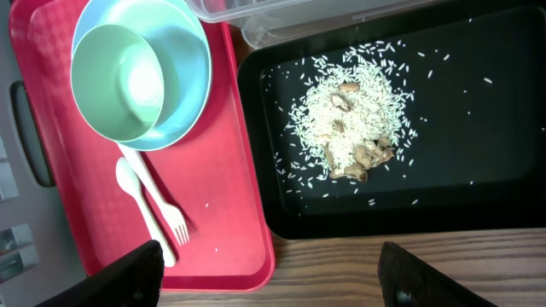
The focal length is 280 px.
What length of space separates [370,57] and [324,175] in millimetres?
124

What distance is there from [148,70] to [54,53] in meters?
0.149

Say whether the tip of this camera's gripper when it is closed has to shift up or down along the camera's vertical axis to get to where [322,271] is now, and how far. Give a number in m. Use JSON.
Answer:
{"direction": "down", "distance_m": 0.102}

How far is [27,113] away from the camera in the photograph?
37.2cm

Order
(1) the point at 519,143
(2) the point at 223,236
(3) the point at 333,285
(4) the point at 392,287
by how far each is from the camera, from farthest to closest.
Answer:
(2) the point at 223,236
(3) the point at 333,285
(1) the point at 519,143
(4) the point at 392,287

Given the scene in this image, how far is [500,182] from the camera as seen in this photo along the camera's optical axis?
251mm

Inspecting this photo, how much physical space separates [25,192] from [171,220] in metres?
0.202

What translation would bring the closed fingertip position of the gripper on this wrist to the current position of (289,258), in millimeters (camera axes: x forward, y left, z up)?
(232, -23, -90)

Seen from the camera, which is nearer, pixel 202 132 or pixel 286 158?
pixel 286 158

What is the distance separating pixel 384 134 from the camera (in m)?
0.265

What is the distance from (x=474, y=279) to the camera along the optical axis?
275 millimetres

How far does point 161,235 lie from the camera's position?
0.365m

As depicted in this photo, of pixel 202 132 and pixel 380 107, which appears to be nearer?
pixel 380 107

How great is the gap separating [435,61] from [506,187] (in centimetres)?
13.2

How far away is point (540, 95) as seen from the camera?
23.1cm

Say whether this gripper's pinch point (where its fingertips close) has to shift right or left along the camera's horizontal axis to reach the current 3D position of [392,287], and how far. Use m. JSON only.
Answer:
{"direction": "right", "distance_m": 0.038}

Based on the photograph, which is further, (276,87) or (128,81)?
(128,81)

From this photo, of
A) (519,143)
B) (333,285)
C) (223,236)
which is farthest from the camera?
(223,236)

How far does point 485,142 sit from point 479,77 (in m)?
0.059

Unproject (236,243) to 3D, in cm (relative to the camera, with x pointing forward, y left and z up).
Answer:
(33.9, 4.1, -11.1)

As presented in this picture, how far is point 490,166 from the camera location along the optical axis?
0.251m

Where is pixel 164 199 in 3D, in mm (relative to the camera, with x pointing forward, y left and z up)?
(353, 136, -59)

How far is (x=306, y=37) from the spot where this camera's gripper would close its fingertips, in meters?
0.196

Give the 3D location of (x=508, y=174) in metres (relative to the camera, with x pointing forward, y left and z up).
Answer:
(0.248, -0.216, -0.020)

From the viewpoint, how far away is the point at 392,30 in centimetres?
24.0

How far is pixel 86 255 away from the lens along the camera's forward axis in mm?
406

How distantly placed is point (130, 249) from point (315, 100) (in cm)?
32.8
